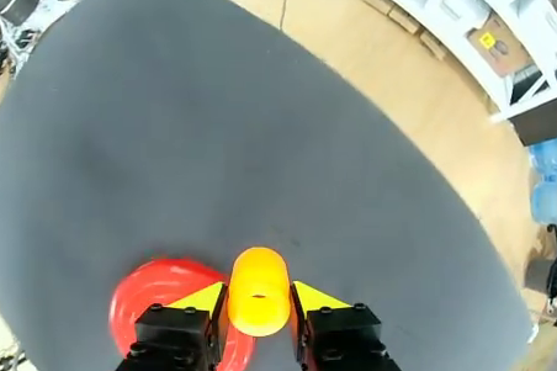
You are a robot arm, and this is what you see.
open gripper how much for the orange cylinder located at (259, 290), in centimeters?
about 2.6 cm
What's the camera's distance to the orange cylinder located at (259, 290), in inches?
about 4.1 in
